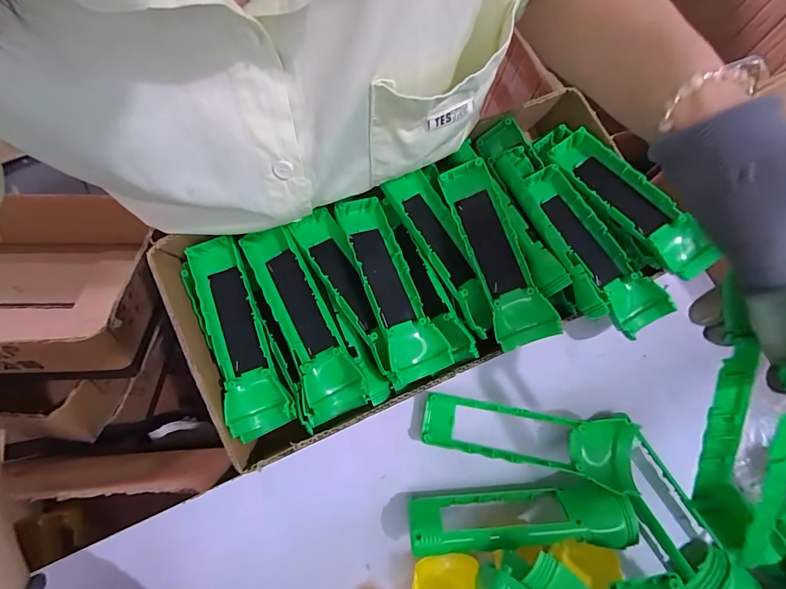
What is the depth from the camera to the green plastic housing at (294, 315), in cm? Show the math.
Edge pixels: (270, 229), (339, 415)
Real size parallel to the image plane ≈ 16.7 cm
Size in the image = sqrt((339 - 270)^2 + (415 - 229)^2) = 198 px
Focal length ≈ 390 px
Distance from the camera = focal length * real size / size in the image = 390 * 16.7 / 198 = 32.9 cm
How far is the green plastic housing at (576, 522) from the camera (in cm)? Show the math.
Edge pixels: (409, 524), (635, 513)
Real size parallel to the image plane ≈ 17.3 cm
Size in the image = sqrt((635 - 409)^2 + (524 - 513)^2) = 226 px
Distance from the camera = focal length * real size / size in the image = 390 * 17.3 / 226 = 29.9 cm
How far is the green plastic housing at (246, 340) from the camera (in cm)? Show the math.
Edge pixels: (197, 244), (266, 434)
Real size parallel to the image plane ≈ 17.3 cm
Size in the image = sqrt((266 - 197)^2 + (434 - 244)^2) = 202 px
Distance from the camera = focal length * real size / size in the image = 390 * 17.3 / 202 = 33.4 cm
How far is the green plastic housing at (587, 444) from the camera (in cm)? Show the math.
Edge pixels: (423, 416), (643, 443)
Real size parallel to the image plane ≈ 17.9 cm
Size in the image = sqrt((643 - 423)^2 + (443 - 416)^2) = 222 px
Distance from the camera = focal length * real size / size in the image = 390 * 17.9 / 222 = 31.4 cm
